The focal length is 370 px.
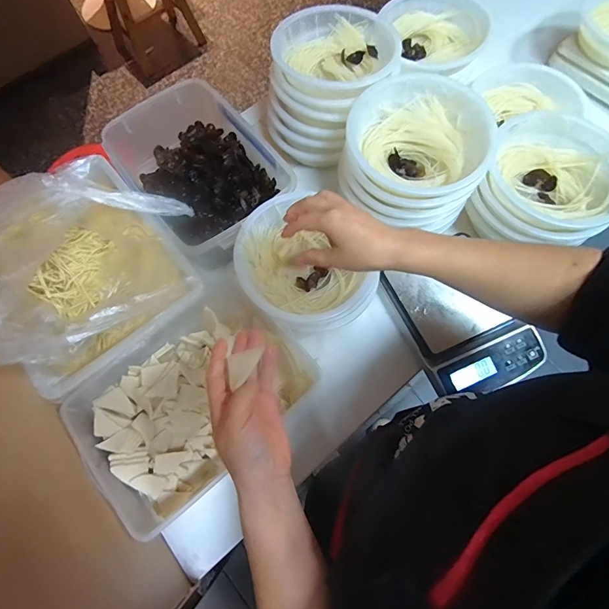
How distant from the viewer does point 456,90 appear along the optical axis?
500 mm

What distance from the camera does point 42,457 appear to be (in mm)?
374

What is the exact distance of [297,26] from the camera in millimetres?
563

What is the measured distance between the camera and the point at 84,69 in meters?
2.028

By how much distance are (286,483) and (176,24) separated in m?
2.476

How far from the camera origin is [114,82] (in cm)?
190.3

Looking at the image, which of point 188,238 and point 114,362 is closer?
point 114,362

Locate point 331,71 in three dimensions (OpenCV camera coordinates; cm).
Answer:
(4.1, -35.9, 56.9)

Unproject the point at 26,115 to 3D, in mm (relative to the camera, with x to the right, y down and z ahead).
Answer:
(-1436, -978, 1866)

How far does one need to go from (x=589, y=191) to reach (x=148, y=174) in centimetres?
68.0

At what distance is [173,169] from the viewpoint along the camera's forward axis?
0.617 meters

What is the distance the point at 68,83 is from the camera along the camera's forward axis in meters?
1.981

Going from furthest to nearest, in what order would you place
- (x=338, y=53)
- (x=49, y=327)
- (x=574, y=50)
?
(x=574, y=50), (x=338, y=53), (x=49, y=327)

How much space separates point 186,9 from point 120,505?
2.269 m

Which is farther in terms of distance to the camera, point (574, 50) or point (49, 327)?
point (574, 50)

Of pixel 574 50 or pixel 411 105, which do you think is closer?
pixel 411 105

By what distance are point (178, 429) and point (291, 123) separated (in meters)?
0.478

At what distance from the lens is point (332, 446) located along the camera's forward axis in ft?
1.654

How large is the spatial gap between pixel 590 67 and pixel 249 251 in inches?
26.62

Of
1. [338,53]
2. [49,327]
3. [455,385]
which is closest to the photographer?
[49,327]

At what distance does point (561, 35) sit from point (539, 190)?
0.391 metres

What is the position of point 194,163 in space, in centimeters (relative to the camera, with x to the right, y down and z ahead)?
(-18.6, -24.0, 62.1)

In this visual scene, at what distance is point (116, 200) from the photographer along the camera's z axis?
1.596ft
